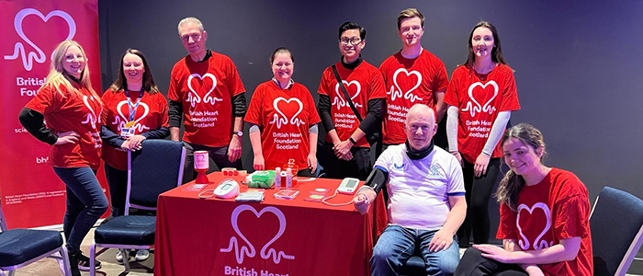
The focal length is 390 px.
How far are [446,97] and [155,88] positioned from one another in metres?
2.33

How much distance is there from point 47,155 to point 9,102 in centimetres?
55

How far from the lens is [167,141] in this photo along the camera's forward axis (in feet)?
9.36

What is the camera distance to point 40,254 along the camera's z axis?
2221mm

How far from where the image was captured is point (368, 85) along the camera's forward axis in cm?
305

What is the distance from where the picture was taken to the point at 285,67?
9.39 ft

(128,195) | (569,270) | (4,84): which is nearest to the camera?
(569,270)

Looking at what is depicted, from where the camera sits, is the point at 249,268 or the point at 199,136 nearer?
the point at 249,268

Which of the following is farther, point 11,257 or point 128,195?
point 128,195

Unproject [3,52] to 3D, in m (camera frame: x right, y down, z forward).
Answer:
(-2.74, -0.73, 3.37)

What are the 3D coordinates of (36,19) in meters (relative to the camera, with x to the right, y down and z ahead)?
(-2.53, -1.05, 3.46)

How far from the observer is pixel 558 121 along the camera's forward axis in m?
3.23

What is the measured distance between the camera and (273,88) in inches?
116

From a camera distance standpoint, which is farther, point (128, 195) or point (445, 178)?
point (128, 195)

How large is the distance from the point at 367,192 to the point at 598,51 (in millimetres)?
2439

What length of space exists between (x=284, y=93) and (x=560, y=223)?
6.37ft

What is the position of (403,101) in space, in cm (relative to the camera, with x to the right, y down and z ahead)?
(64, -28, 303)

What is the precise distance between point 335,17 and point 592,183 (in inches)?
103

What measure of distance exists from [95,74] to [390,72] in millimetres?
2851

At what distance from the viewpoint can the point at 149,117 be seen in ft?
10.2

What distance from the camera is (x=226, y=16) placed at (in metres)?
3.74

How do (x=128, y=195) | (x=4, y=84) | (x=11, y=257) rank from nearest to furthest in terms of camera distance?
(x=11, y=257), (x=128, y=195), (x=4, y=84)

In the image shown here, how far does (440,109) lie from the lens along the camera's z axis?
3084 mm
